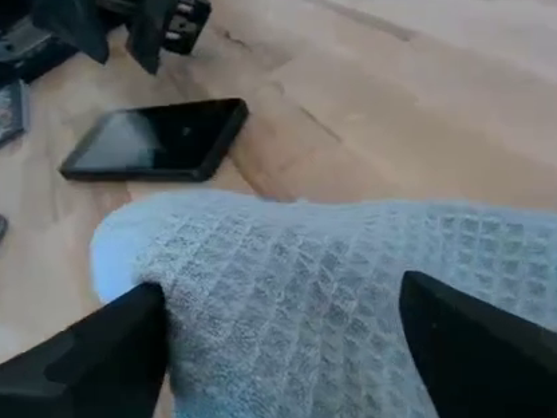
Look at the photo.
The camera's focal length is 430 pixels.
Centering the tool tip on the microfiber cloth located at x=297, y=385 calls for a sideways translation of 0.2 cm right.
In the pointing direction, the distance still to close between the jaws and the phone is 21.4 cm.
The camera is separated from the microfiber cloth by 11.3 cm.
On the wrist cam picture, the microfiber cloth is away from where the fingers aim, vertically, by 2.5 cm down.
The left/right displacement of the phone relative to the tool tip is 7.5 cm left.
